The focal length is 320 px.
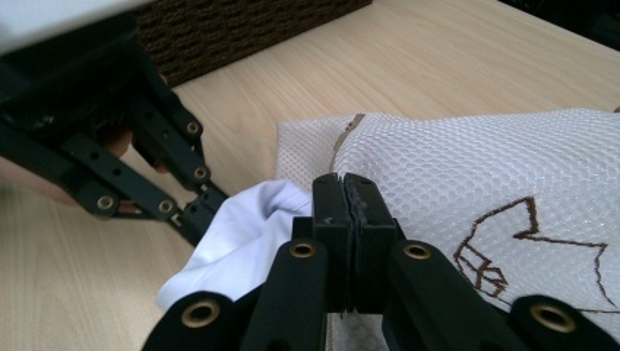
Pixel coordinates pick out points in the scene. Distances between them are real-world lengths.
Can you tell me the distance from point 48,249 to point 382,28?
14.89 inches

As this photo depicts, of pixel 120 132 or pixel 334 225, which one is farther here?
pixel 120 132

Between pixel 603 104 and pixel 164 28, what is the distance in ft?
1.288

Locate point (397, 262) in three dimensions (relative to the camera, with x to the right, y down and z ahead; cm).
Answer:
(1.8, 1.8, 6.6)

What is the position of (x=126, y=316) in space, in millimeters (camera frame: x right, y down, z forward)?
(-114, 88, 196)

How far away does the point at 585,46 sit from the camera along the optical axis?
1.070 ft

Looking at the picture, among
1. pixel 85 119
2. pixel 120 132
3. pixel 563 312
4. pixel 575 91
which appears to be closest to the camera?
pixel 563 312

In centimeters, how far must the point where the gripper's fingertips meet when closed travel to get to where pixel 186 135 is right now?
7.9

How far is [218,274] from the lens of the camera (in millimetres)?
107

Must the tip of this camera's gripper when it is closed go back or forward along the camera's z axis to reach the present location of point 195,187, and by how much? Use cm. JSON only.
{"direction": "forward", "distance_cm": 3.9}

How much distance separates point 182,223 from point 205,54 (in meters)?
0.226

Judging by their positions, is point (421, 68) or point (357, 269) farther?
point (421, 68)

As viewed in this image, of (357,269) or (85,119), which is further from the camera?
(85,119)

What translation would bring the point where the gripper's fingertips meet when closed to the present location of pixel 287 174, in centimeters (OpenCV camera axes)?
(-2.6, -0.7, 12.9)

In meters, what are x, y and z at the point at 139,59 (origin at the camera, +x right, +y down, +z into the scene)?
(-0.072, -0.050, 0.135)

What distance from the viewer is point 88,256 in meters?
0.222

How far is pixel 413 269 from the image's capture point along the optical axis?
0.208 ft

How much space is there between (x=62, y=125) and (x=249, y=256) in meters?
0.086

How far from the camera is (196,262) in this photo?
0.393ft

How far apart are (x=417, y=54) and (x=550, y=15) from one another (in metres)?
1.385

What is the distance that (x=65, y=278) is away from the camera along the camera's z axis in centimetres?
21.3

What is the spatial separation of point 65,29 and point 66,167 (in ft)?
0.203

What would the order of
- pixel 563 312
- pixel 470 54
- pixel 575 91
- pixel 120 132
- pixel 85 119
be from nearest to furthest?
pixel 563 312 < pixel 85 119 < pixel 120 132 < pixel 575 91 < pixel 470 54

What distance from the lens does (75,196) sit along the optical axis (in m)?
0.125

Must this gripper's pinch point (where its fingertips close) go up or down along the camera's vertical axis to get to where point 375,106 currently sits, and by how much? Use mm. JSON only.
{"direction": "up", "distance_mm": 70}

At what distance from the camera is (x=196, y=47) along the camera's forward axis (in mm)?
306

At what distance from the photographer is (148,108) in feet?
0.459
